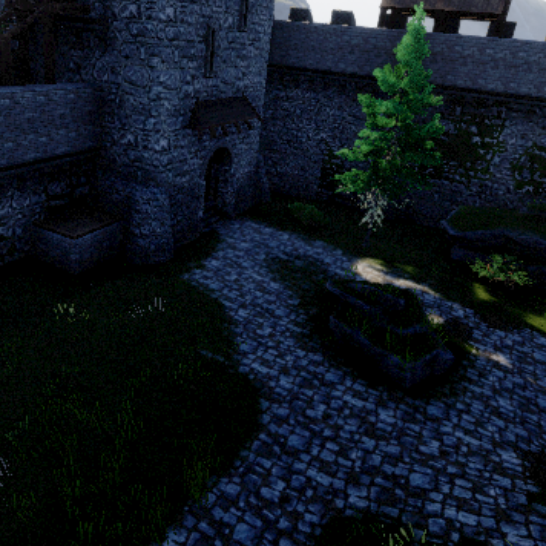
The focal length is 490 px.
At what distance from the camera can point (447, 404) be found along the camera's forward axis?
14.1 metres

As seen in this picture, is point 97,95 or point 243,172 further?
point 243,172

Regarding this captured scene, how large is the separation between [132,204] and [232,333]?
7.57 m

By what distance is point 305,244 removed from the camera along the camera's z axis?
24.1 meters

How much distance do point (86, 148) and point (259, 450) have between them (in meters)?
14.1

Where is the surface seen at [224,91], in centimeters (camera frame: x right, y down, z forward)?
(-234, -869, 2260)

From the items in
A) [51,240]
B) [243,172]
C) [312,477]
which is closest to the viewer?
[312,477]

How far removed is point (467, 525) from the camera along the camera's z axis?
1017cm

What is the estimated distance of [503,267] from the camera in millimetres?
22189

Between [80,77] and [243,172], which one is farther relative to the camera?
[243,172]

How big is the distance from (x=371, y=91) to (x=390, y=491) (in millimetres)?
23521

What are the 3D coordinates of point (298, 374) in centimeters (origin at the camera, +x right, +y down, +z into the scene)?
(66, 290, 1466)

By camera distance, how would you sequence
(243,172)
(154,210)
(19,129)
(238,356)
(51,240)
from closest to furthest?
(238,356) < (19,129) < (51,240) < (154,210) < (243,172)

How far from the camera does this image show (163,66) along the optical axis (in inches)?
709

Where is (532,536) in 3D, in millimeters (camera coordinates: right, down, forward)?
(4612, 4680, 9802)

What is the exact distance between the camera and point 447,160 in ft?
93.7

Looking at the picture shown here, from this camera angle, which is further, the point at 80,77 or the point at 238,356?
the point at 80,77

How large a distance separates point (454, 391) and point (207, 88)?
50.7 ft

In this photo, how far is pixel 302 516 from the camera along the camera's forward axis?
10650 millimetres

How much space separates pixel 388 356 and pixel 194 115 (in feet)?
41.7

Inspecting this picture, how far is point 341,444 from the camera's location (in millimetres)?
12428

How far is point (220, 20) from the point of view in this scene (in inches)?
804

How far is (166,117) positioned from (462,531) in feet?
53.4
